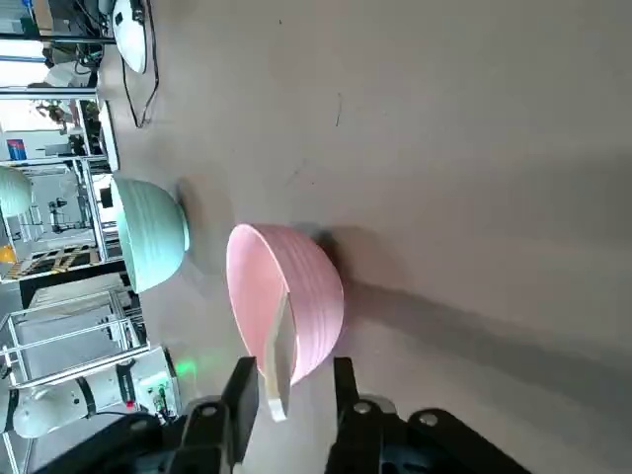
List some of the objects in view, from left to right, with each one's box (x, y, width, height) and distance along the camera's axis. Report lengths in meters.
mint green bowl: [112, 174, 78, 119]; 0.580 m
pink bowl: [227, 224, 117, 160]; 0.317 m
white spatula: [264, 290, 32, 133]; 0.156 m

